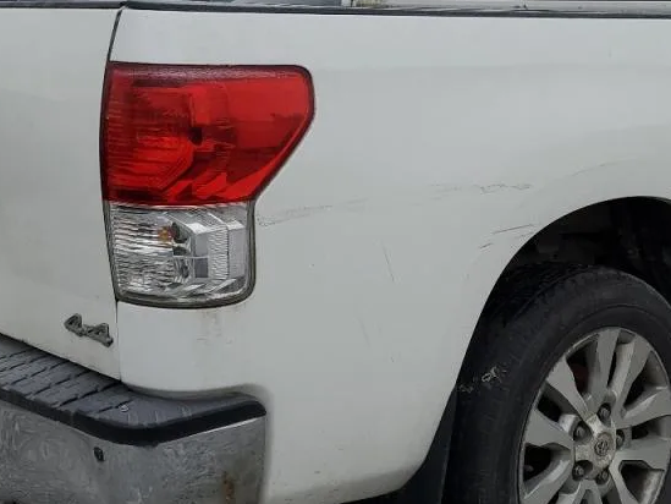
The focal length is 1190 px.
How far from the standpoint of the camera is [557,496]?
289cm

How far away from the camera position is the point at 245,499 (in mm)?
2349

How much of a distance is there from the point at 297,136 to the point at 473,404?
0.79 metres

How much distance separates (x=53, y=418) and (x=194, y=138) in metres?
0.60

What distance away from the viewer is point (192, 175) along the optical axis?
7.22 feet

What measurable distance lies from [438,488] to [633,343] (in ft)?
2.24

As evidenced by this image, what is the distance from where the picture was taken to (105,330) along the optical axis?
2.33 metres

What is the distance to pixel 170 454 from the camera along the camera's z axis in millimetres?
2221

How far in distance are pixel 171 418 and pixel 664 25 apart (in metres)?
1.54

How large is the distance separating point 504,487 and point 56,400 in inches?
39.5

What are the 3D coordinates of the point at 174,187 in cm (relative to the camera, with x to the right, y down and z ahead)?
(-29, -12, 221)

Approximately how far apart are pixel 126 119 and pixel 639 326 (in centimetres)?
141

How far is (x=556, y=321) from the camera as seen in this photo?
2717 millimetres

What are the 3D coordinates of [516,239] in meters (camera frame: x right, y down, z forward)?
(0.40, -0.03, 2.59)

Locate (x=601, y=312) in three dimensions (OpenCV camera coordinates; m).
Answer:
(0.64, 0.15, 2.82)

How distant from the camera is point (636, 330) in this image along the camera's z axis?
2931 millimetres

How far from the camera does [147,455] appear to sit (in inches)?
87.2

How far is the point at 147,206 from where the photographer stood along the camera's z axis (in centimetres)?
222
